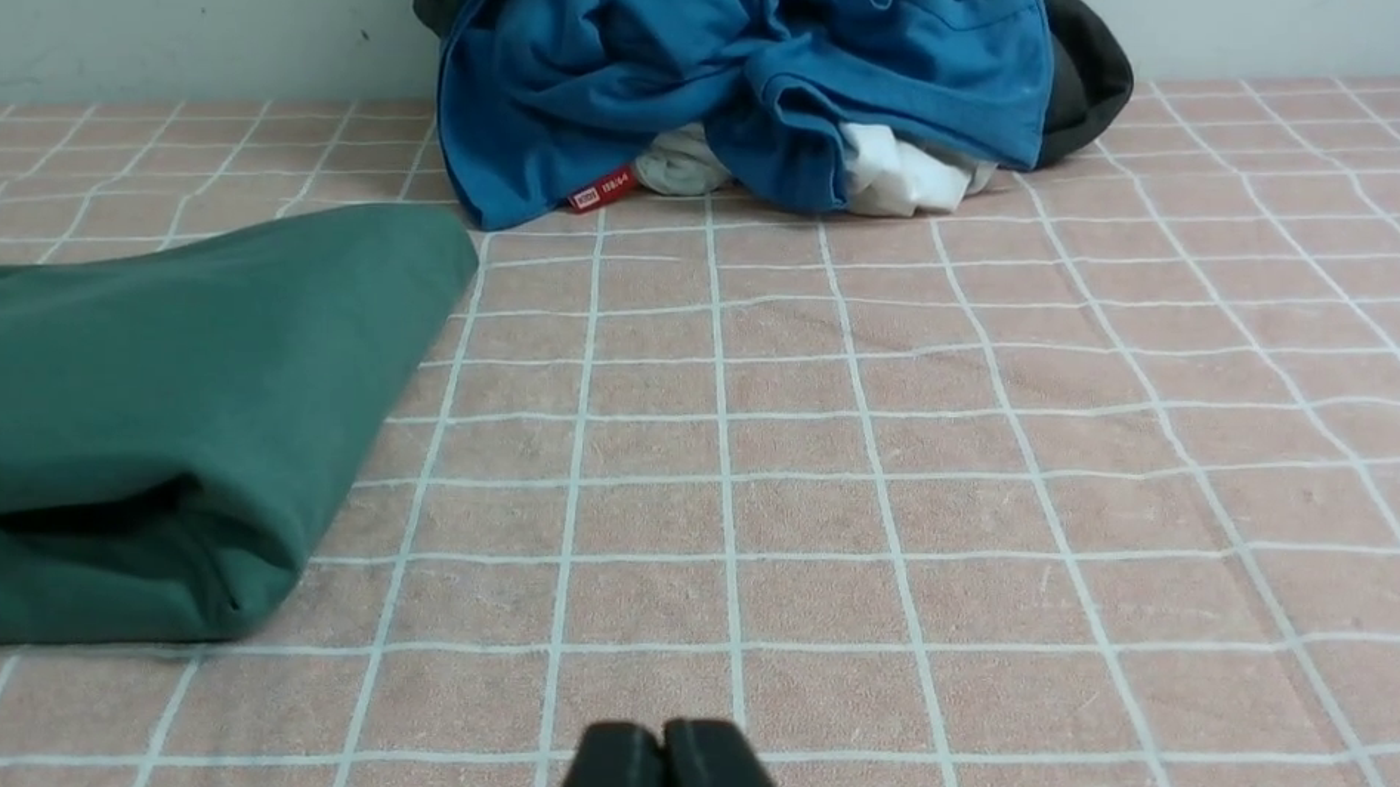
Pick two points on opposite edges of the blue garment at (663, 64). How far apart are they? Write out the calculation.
Real size ≈ 27.1 cm
Edges: (441, 75), (1051, 45)
Apparent size = √((1051 − 441)² + (75 − 45)²) = 611 px
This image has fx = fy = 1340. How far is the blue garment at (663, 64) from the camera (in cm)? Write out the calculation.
Distance = focal length × real size / apparent size = 1340 × 27.1 / 611 = 59.4 cm
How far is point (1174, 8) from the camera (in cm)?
70.3
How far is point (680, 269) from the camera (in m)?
0.56
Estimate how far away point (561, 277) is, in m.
0.56
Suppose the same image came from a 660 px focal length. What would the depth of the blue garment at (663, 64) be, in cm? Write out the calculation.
Distance = focal length × real size / apparent size = 660 × 27.1 / 611 = 29.3 cm
